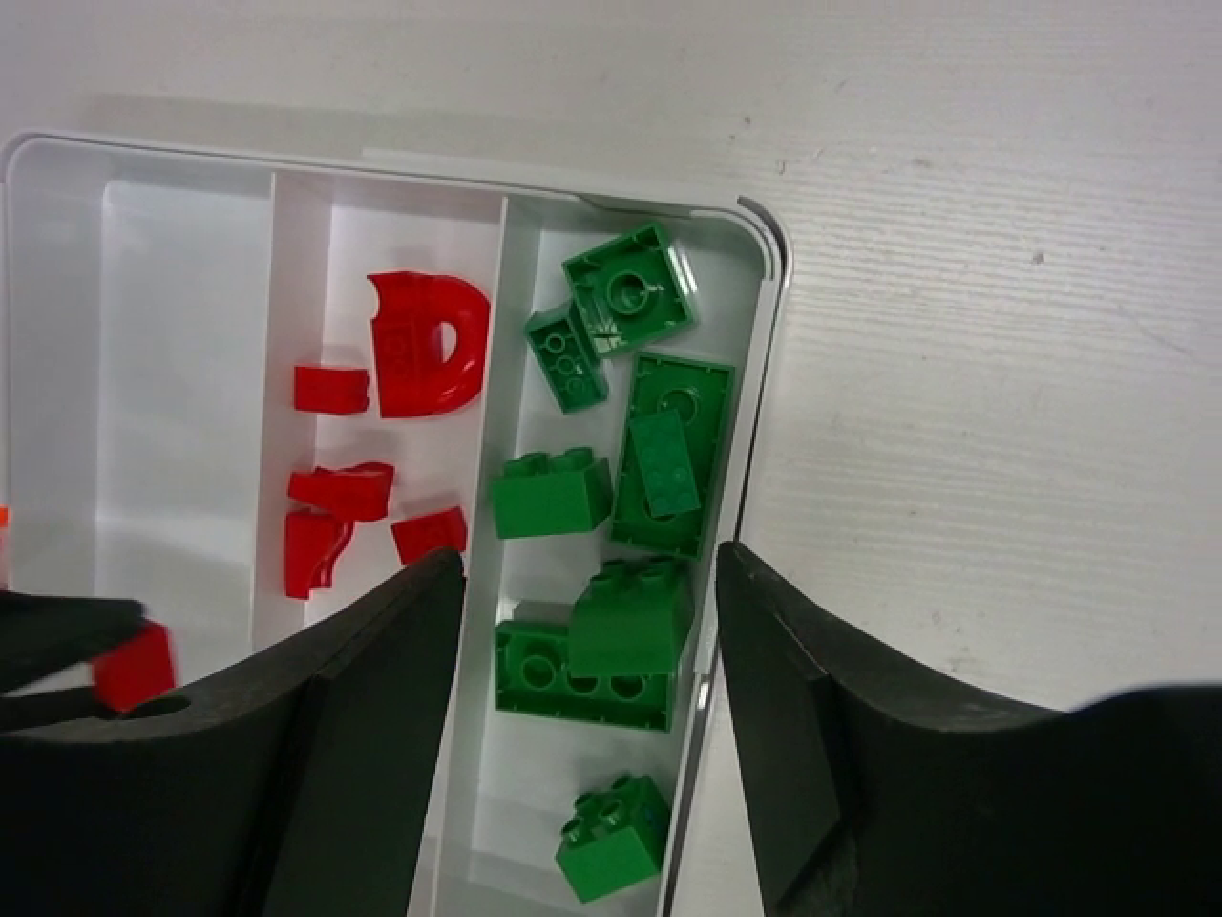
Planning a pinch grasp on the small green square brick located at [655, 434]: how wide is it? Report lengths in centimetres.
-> 1.5 cm.
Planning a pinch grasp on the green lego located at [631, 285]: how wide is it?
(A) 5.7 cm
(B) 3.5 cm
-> (B) 3.5 cm
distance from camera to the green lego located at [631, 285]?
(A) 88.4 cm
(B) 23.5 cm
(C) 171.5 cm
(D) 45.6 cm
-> (B) 23.5 cm
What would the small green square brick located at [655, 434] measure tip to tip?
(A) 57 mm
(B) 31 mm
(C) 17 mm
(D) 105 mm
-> (B) 31 mm
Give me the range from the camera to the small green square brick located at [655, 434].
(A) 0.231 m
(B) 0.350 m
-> (A) 0.231 m
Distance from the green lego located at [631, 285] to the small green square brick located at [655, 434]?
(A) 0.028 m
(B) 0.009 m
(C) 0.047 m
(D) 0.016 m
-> (C) 0.047 m
